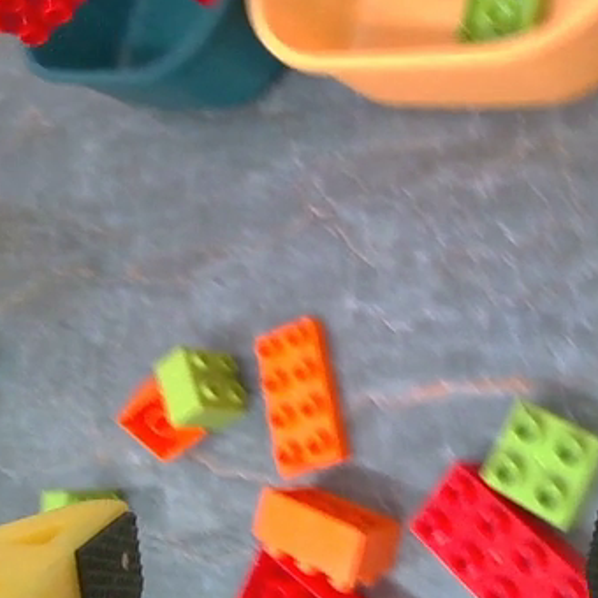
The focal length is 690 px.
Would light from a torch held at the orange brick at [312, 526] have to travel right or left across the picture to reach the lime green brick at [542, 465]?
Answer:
Right.
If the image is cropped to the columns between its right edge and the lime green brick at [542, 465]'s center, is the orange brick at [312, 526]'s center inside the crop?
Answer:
No.
